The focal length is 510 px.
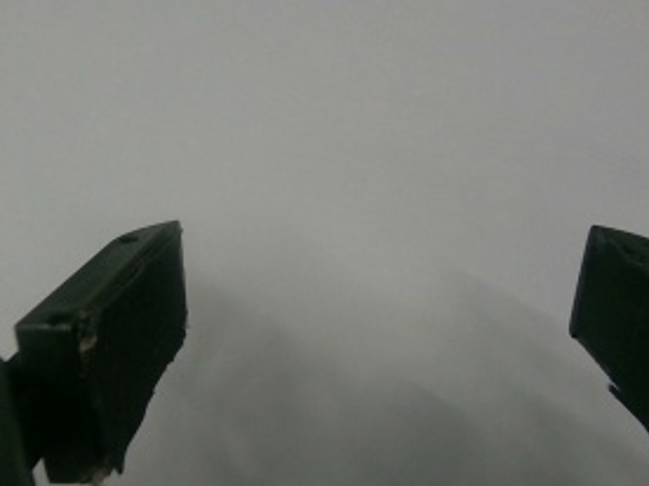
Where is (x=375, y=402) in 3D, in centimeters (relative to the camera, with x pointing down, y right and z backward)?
(4.0, 1.3, -12.9)

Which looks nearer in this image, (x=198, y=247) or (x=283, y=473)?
(x=283, y=473)

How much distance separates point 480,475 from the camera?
121 mm

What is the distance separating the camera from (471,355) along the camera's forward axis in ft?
0.456

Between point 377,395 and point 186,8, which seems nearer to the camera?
point 377,395

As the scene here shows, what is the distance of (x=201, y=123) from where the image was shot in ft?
0.590

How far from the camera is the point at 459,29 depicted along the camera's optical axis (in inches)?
9.05

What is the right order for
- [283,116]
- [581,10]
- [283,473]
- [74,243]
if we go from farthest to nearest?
[581,10] → [283,116] → [74,243] → [283,473]

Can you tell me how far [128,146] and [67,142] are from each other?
2.0cm

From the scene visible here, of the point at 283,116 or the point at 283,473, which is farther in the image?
the point at 283,116

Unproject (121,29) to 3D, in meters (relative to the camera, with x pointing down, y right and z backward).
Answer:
(-0.088, -0.083, -0.207)

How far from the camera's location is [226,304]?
0.461ft

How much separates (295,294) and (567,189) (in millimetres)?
107

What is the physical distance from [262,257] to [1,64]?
0.128m

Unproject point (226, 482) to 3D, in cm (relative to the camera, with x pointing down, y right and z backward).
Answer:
(5.3, -2.2, -11.5)

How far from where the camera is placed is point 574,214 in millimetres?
173

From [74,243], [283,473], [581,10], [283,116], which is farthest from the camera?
[581,10]

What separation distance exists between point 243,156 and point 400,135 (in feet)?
0.191

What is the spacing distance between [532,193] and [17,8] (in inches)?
8.52

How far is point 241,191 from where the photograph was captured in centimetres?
16.4

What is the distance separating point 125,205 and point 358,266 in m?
0.073

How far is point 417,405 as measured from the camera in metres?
0.129

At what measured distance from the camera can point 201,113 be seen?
0.182 m
